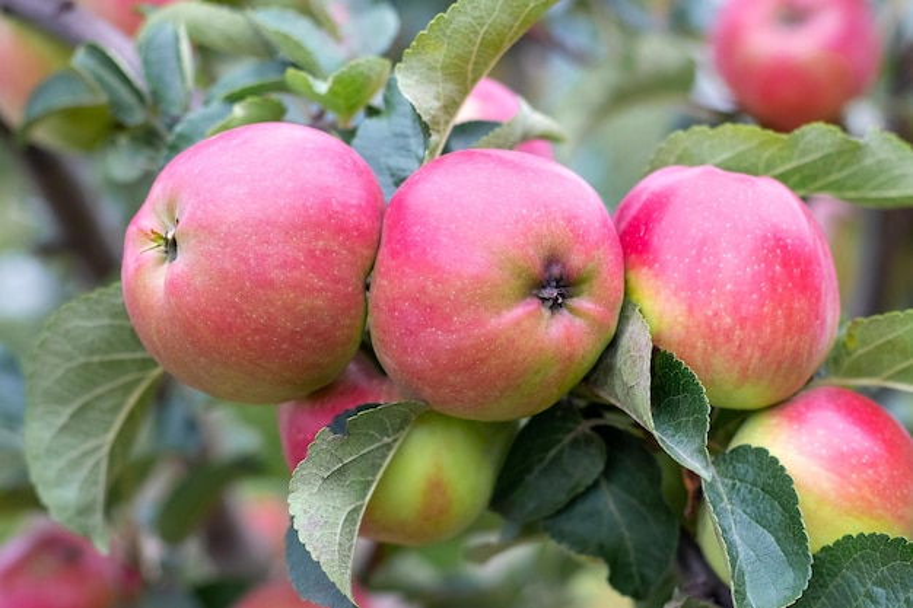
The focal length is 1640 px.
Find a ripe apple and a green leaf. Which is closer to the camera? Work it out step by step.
Ripe apple: at (255, 263), depth ≈ 38.9 cm
Green leaf: at (83, 406), depth ≈ 48.1 cm
Depths: 38.9 < 48.1
Closer to the camera: ripe apple
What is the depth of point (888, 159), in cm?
44.7
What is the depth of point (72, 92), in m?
0.55
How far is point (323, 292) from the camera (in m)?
0.40
